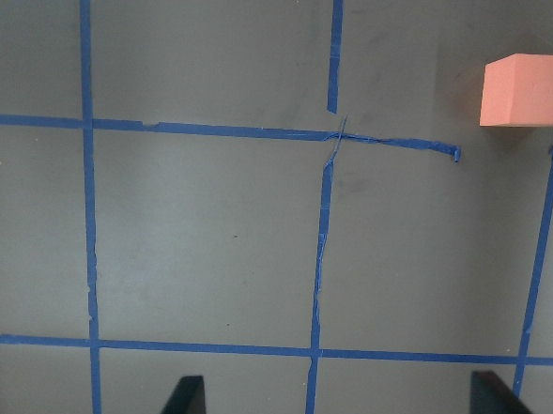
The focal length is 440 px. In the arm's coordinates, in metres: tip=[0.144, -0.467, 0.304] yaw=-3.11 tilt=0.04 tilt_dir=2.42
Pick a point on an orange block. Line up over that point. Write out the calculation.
Orange block: pixel (530, 89)
Where the gripper would land: (307, 244)
Error right in the picture ≈ 0.196 m
Error up in the picture ≈ 0.143 m
Picture right, in the arm's axes = (cos(yaw), sin(yaw)) = (cos(-3.11), sin(-3.11)) = (-1.000, -0.032)
Picture up, in the arm's axes = (-sin(yaw), cos(yaw)) = (0.032, -1.000)
Move = error right · picture right + error up · picture up = 0.196 · (-1.000, -0.032) + 0.143 · (0.032, -1.000) = (-0.191, -0.149) m
Goal = tip + move = (0.144, -0.467) + (-0.191, -0.149) = (-0.047, -0.616) m
Distance to move = √((-0.191)² + (-0.149)²) = 0.242 m
Lined up already (within 0.02 m)? 0.242 ≥ 0.02, so no
